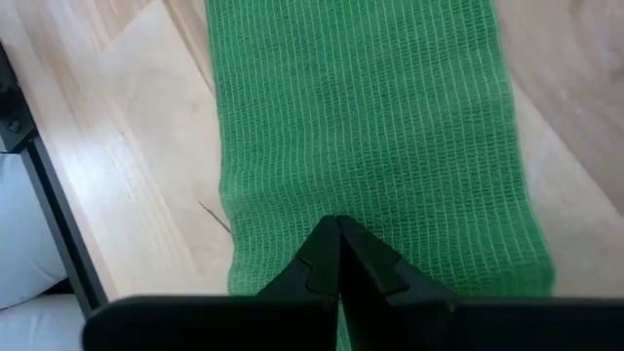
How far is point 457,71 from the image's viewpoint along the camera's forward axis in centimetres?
8.5

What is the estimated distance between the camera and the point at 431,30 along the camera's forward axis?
0.287ft

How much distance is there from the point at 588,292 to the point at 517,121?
0.047 metres

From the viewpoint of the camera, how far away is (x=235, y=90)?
4.21 inches

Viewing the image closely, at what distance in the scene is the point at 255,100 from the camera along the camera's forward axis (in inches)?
4.10

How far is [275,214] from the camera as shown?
10.3 cm

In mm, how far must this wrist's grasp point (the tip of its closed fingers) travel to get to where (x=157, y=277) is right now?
83

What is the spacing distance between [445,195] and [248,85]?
0.070 m

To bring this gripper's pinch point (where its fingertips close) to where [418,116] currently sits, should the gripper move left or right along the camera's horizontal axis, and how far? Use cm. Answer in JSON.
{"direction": "right", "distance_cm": 2.0}

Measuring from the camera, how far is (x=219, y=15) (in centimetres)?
11.2

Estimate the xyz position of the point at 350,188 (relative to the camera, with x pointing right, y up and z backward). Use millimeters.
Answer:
(12, -4, -94)

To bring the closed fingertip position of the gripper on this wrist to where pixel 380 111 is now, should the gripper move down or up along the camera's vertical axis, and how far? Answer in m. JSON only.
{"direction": "up", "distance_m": 0.037}

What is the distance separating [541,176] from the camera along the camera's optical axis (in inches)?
3.25

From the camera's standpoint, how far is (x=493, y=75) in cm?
8.3

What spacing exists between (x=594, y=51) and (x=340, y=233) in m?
0.081

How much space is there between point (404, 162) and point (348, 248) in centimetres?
2.9

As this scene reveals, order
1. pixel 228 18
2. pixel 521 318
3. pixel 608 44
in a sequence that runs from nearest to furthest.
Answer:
1. pixel 521 318
2. pixel 608 44
3. pixel 228 18

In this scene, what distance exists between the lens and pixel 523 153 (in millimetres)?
83

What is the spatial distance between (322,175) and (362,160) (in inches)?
0.51

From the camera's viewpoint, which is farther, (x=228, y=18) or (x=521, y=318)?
(x=228, y=18)

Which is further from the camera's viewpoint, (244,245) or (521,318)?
(244,245)

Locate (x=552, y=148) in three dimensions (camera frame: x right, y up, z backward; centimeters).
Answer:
(6.4, 0.7, -8.2)

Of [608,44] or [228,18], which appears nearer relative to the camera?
[608,44]

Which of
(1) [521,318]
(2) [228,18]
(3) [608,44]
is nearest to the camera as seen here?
(1) [521,318]

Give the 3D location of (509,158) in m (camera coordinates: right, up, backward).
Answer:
(0.053, 0.004, -0.083)

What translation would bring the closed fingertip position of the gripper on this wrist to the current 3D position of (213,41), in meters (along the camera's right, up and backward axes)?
(-0.044, 0.065, 0.000)
